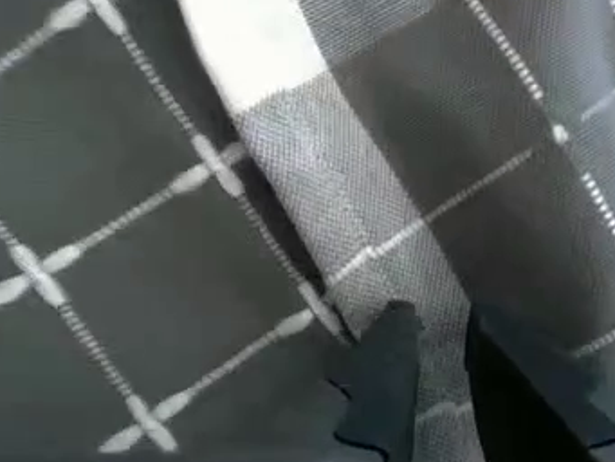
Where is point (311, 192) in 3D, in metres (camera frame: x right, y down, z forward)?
(0.001, -0.007, 0.106)

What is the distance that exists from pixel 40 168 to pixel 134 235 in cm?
1.9

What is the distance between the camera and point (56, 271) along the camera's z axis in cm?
10.7

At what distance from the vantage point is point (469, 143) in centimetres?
10.4

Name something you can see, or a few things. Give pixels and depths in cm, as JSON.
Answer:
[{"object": "towel", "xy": [367, 273], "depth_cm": 10.6}]

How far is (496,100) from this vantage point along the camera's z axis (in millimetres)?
102

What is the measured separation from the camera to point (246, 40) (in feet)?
0.349

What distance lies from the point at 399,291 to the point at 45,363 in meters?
0.062

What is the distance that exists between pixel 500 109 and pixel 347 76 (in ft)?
0.094

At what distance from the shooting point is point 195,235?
0.108 metres

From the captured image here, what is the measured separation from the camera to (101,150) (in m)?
0.107

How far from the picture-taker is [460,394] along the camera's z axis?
10.6 cm

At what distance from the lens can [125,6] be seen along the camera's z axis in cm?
10.7

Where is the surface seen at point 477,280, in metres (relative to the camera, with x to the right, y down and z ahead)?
(0.032, 0.009, 0.107)

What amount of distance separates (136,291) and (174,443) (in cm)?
2.8
